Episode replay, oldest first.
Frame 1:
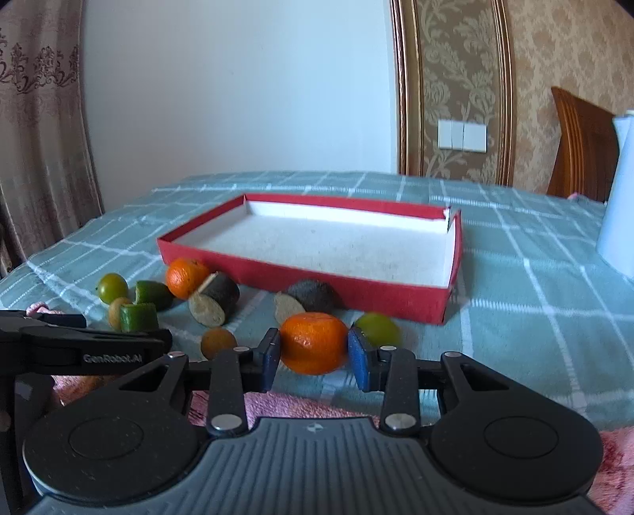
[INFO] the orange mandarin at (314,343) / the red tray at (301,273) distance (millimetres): 104
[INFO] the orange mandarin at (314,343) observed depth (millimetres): 134
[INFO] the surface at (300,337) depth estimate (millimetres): 136
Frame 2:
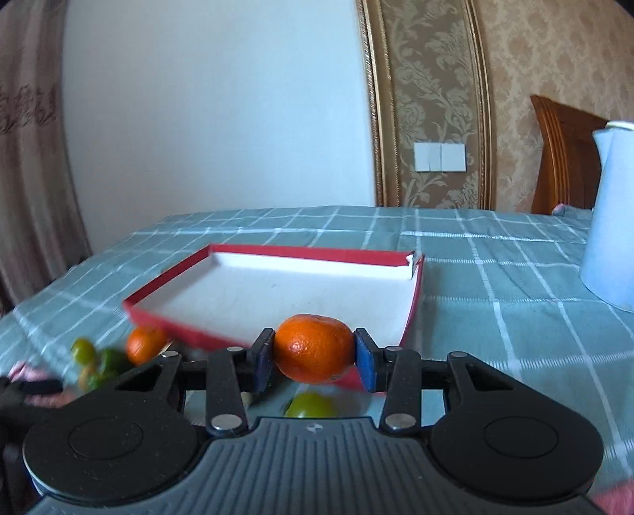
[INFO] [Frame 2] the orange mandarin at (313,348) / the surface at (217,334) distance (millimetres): 210
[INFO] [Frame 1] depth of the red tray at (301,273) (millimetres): 233
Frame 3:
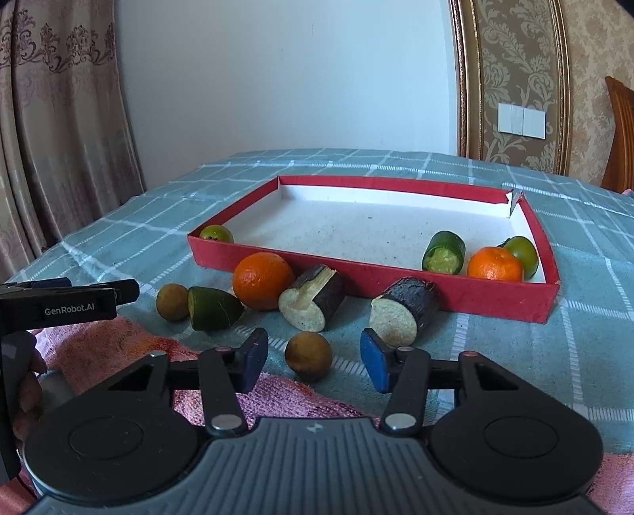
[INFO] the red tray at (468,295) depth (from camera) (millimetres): 175
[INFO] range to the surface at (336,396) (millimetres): 148
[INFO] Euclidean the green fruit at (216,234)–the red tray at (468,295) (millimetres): 218
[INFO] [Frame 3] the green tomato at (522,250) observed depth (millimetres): 194
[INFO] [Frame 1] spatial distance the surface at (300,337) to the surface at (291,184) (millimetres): 532
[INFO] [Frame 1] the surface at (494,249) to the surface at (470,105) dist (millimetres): 683
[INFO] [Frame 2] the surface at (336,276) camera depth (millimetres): 377
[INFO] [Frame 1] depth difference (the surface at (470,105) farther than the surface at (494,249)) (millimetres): 415
